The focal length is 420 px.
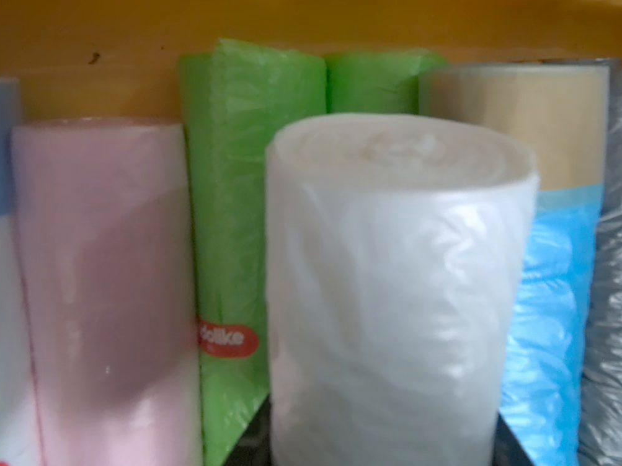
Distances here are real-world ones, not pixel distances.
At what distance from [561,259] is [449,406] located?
4.9 centimetres

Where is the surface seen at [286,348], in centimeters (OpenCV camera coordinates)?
(-0.3, 1.7, 7.3)

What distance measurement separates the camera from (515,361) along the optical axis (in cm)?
10.0

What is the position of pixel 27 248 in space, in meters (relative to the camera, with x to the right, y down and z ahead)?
(-0.063, 0.002, 0.108)

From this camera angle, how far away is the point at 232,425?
0.427 ft

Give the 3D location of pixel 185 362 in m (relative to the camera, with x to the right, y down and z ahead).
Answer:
(-0.033, 0.032, 0.128)

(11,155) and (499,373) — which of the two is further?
(11,155)

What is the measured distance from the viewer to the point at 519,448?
0.244 ft

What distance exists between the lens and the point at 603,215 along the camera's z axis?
0.105 meters

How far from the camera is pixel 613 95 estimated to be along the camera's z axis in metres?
0.094

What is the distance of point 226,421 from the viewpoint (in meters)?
0.130

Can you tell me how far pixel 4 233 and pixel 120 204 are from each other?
0.078ft

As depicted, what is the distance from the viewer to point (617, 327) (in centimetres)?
11.2

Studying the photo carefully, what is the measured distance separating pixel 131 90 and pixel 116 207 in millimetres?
45

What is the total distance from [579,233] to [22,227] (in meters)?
0.129

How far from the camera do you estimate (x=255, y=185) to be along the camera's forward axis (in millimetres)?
108

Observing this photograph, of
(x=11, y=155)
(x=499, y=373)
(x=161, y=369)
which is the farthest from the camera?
(x=161, y=369)

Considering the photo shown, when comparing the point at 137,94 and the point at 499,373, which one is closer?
the point at 499,373

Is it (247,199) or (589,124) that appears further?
(247,199)

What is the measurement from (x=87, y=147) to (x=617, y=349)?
5.82 inches

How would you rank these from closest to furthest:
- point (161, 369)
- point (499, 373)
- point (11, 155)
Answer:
1. point (499, 373)
2. point (11, 155)
3. point (161, 369)

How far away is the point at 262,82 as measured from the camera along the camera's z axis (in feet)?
0.329

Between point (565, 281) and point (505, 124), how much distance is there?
40mm
